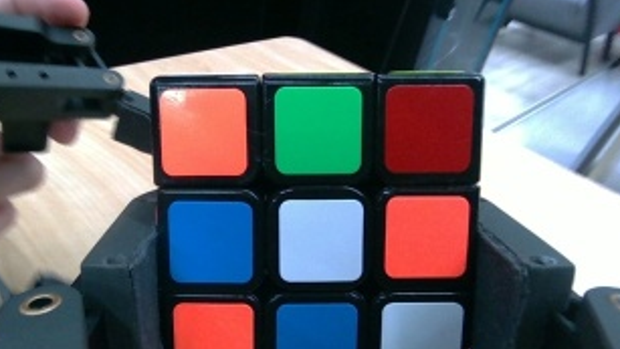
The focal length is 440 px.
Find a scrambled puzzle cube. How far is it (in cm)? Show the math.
Pixel: (316, 166)
Edge pixels: (160, 231), (473, 227)
Apparent size = sqrt((473 - 160)^2 + (231 - 227)^2) = 313 px
Physical size ≈ 5.6 cm
Depth = focal length * physical size / apparent size = 440 * 5.6 / 313 = 7.9 cm
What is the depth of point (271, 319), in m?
0.081
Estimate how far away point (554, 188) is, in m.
0.416
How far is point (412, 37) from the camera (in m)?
1.367
